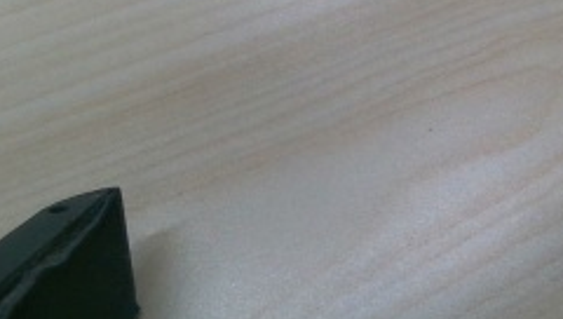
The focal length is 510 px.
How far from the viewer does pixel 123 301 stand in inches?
3.23

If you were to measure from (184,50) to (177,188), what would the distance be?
0.038 metres

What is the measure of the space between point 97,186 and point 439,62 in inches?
3.26

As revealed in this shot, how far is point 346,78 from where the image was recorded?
0.394ft

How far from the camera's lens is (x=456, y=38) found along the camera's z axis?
0.123m

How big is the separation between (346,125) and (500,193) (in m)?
0.036

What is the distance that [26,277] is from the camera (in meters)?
0.062

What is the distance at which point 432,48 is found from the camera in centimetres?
12.3

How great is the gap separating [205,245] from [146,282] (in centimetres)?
1.3

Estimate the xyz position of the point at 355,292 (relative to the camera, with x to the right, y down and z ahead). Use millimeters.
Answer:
(14, 25, 96)

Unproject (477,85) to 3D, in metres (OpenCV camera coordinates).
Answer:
(0.046, -0.017, 0.116)

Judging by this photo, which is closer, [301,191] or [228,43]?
[301,191]

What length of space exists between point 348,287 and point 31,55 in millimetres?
96

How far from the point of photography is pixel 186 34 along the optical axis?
13.1 cm

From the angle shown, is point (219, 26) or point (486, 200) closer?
point (486, 200)

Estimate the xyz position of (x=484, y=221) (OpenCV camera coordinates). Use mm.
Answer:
(41, 13, 100)

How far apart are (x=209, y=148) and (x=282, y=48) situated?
0.032 m

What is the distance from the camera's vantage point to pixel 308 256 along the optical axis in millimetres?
100

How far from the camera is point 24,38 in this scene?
0.134 metres

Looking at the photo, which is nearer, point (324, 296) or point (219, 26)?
point (324, 296)

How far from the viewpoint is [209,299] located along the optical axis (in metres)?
0.097
